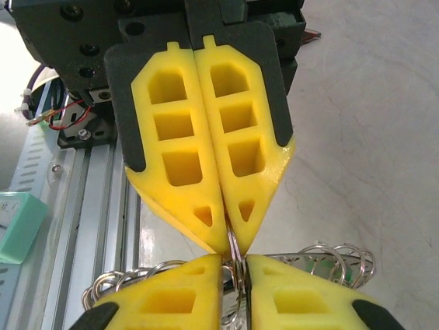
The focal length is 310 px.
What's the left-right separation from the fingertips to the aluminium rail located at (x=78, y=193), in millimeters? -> left by 166 millimeters
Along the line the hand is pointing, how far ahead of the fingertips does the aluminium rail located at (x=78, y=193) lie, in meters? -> 0.205 meters
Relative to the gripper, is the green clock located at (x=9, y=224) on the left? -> yes
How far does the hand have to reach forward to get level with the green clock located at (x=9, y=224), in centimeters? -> 14.9 centimeters
